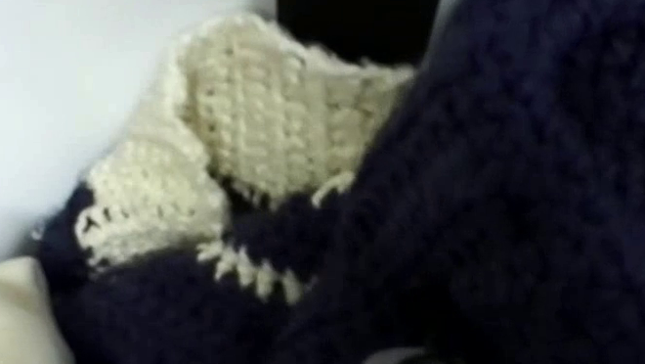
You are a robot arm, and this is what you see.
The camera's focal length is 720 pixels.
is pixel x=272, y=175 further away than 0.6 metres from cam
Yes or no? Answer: No
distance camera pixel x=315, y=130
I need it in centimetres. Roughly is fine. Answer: 22
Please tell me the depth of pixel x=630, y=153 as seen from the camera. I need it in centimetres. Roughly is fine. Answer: 13
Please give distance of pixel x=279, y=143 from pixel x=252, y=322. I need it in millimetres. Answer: 56
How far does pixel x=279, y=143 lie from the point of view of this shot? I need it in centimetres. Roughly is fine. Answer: 22
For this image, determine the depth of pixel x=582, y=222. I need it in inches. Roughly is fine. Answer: 5
